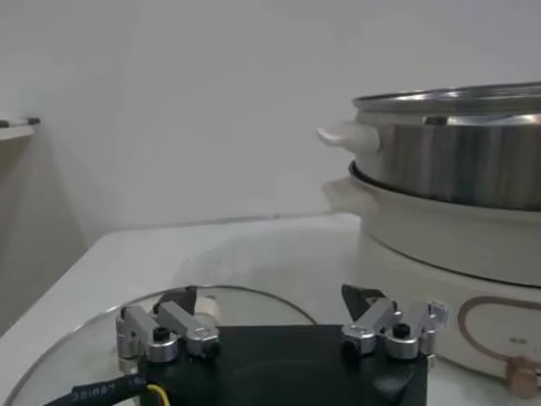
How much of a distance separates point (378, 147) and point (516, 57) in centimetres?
50.0

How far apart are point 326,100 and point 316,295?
0.357 m

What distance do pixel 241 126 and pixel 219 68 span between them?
103 millimetres

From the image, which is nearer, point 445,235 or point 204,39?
point 445,235

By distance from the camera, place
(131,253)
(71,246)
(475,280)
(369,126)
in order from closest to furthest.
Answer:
(475,280) → (369,126) → (131,253) → (71,246)

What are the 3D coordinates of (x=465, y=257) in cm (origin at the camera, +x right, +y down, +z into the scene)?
(14.7, 4.1, 27.9)

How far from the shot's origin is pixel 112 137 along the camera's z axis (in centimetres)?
63.8

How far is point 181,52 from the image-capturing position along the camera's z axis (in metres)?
0.602

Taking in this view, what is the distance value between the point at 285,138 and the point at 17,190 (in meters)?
0.515

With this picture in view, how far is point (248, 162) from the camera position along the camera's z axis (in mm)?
667

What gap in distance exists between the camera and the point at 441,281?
0.294m

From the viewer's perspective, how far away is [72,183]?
25.90 inches

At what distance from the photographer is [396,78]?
63.7 centimetres

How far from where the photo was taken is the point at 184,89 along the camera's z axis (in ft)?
2.038

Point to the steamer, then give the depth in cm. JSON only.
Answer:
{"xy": [490, 156], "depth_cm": 24.7}

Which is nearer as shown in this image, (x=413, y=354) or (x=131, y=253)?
(x=413, y=354)

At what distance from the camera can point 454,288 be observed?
0.288 m

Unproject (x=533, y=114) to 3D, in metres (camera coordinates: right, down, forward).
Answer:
(0.160, -0.054, 0.228)
